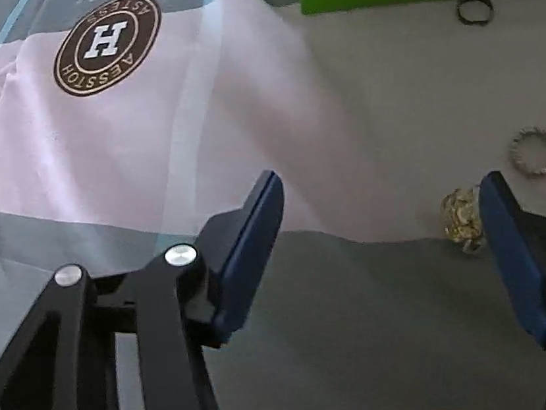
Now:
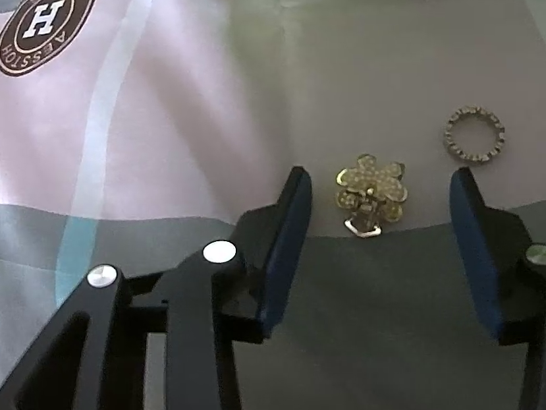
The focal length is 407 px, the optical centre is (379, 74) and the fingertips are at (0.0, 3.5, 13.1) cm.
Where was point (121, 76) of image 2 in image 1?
[205, 100]
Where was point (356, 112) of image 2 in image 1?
[434, 133]
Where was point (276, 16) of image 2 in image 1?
[350, 44]
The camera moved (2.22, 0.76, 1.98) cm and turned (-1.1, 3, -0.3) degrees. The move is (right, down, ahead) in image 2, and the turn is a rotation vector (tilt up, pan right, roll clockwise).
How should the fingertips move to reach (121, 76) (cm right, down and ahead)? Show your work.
Same point in image 1: (205, 100)
Lens distortion: too large to triangulate
Depth ≈ 15.4 cm
Right of the camera ≈ -11.4 cm
Down from the camera ≈ 0.1 cm
Offset = (right, down, depth) - fingertips = (-11.4, 0.1, 15.4) - (0.0, 3.5, 13.1) = (-11.4, -3.4, 2.3) cm
Between the fingers? no
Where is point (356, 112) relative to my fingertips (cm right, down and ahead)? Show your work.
Same point in image 1: (434, 133)
Lens distortion: small
Without the rotation = (434, 133) rotated by (1.1, -3, 0.3) degrees = (412, 125)
Disparity in x = 412 - 356 = 56 px
Pixels from centre = 412 - 379 = 33 px
Depth = (focal length · move right - pixels from centre · move ahead) / disparity = (407 · 2.22 - 33 · 1.98) / 56 = (903.54 - 65.34) / 56 = 838.2 / 56 = 15.0 cm
Right of the camera = (x - centre x) · depth / focal length = (356 - 379) · 15.0 / 407 = -0.8 cm
Down from the camera = (y - centre y) · depth / focal length = (112 - 74) · 15.0 / 407 = 1.4 cm
Offset = (right, down, depth) - fingertips = (-0.8, 1.4, 15.0) - (0.0, 3.5, 13.1) = (-0.8, -2.1, 1.9) cm
Between the fingers? no
